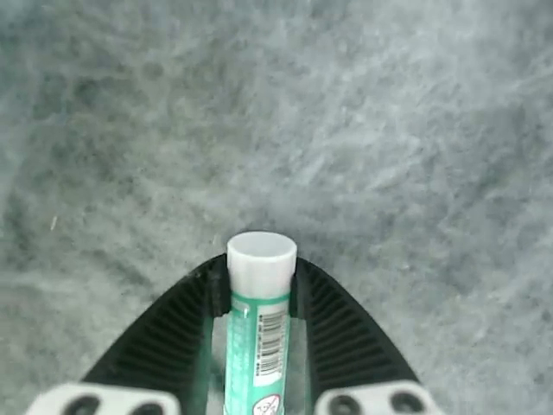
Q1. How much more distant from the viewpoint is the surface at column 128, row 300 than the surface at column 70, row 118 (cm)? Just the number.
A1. 2.1

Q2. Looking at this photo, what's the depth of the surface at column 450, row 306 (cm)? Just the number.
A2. 12.7

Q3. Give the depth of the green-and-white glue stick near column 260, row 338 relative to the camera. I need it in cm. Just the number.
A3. 11.7

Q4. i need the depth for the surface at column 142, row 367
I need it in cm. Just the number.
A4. 8.5

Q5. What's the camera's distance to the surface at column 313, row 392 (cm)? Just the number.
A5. 8.3

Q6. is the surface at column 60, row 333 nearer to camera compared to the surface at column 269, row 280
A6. No.

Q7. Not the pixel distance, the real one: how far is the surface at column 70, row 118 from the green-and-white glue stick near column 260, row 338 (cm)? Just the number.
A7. 8.2

